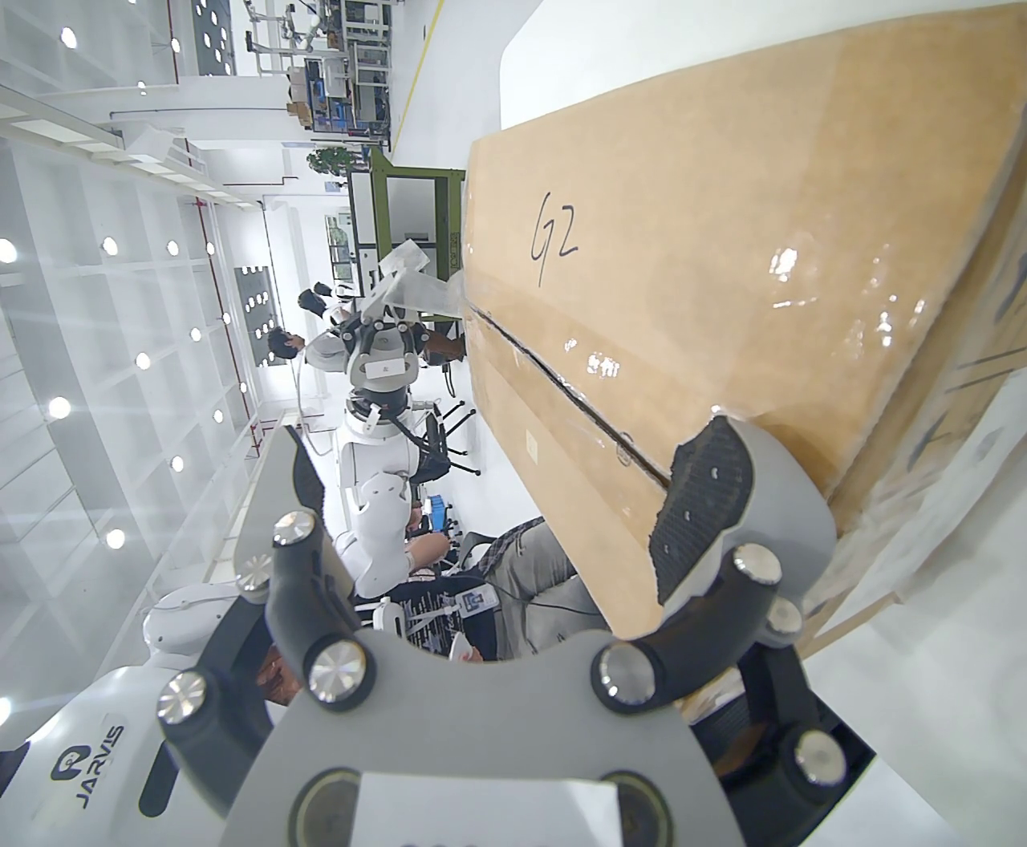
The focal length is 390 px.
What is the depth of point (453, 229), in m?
1.693
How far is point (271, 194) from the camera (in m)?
5.566
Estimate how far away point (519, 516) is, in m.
2.535
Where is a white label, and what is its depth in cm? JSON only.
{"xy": [379, 369], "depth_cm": 38.5}
